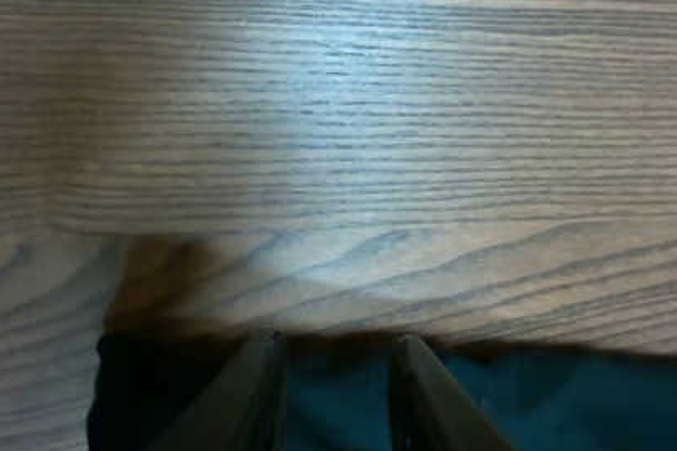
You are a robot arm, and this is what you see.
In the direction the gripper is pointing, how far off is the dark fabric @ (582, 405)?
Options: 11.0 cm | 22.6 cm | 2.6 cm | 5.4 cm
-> 11.0 cm
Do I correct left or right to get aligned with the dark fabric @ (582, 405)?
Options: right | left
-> right
